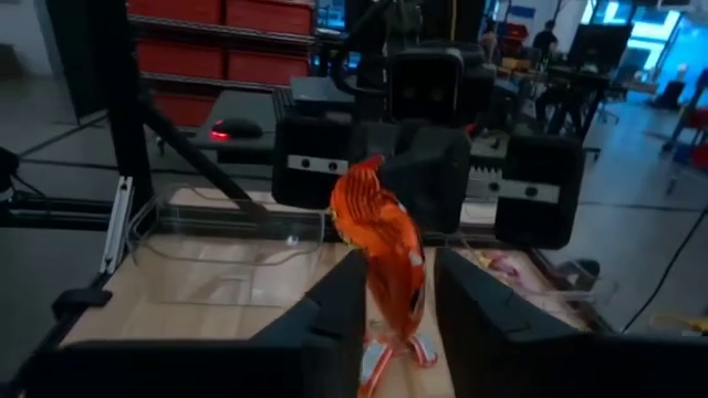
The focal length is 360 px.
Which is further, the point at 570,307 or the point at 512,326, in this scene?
the point at 570,307

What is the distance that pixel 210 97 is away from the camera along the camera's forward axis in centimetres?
237.7

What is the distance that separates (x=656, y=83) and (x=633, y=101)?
0.950 ft

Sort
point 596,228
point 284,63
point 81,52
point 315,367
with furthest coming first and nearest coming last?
point 81,52 → point 596,228 → point 284,63 → point 315,367

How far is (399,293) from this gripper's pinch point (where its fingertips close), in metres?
0.01

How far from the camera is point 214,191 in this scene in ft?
2.41

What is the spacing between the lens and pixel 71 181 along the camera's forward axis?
90.22 inches

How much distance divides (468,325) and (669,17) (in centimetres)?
591.4

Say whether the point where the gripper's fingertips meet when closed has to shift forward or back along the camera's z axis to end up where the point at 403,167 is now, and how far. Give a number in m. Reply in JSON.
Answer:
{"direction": "forward", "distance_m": 0.054}

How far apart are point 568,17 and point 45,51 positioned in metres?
5.67

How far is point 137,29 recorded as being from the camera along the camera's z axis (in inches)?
85.96

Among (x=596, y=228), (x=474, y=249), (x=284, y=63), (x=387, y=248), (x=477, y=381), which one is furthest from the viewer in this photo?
(x=596, y=228)

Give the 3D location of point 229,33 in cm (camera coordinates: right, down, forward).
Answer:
(-79.9, -104.5, 224.2)

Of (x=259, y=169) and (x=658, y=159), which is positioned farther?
(x=658, y=159)

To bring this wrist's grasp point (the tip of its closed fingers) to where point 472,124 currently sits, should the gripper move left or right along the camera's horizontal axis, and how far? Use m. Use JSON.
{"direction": "right", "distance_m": 0.064}

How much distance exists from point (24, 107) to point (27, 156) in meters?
1.24

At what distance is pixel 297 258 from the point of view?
0.62 meters

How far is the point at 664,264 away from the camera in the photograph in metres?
2.38

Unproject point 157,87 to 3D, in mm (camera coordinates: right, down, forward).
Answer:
(-1281, -724, 2295)

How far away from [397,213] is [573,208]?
4.93 inches

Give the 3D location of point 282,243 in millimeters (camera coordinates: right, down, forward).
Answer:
(-134, 78, 651)

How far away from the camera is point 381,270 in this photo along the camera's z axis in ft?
0.38

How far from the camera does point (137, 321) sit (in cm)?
46.2

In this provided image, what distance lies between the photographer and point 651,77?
14.555 feet

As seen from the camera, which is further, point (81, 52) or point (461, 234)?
point (81, 52)

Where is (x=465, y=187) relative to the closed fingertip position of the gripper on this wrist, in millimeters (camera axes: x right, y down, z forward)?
(50, -26, 92)

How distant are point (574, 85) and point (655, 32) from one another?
4.093 feet
